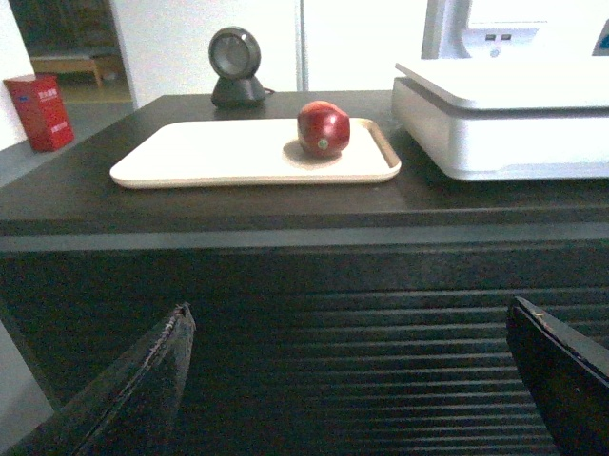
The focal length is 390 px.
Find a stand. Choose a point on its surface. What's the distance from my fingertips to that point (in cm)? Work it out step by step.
Where the fingertips would meet: pixel (346, 322), depth: about 10.0 cm
Stand: pixel (236, 66), depth: about 67.6 cm
Forward = object depth - fingertip depth = 67.6 - 10.0 = 57.6 cm
Right of the fingertips: about -14.3 cm
Down from the fingertips: about -32.2 cm
Distance = sqrt(forward^2 + right^2 + down^2) = sqrt(57.6^2 + (-14.3)^2 + (-32.2)^2) = 67.5 cm
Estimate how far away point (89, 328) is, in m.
0.375
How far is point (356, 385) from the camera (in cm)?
41.3
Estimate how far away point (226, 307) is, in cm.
36.0
